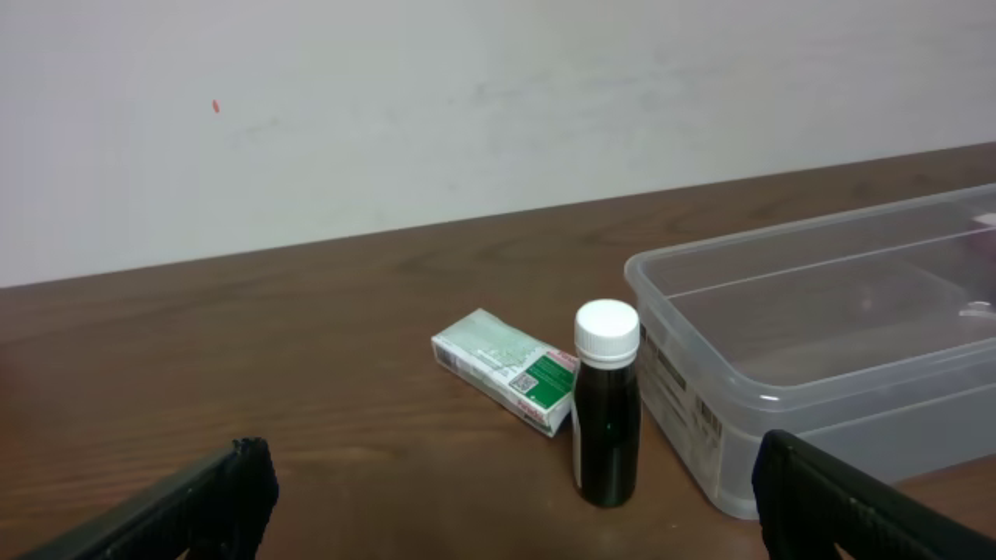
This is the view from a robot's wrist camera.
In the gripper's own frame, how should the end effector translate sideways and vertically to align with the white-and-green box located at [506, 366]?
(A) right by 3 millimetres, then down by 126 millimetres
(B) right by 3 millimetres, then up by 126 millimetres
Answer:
A
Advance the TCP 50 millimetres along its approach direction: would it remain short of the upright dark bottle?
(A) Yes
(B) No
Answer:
A
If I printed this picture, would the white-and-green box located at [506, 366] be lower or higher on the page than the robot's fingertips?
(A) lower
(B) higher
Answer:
B
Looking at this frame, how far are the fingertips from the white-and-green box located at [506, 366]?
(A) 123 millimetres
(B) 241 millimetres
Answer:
B
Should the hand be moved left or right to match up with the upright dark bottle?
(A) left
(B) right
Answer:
B
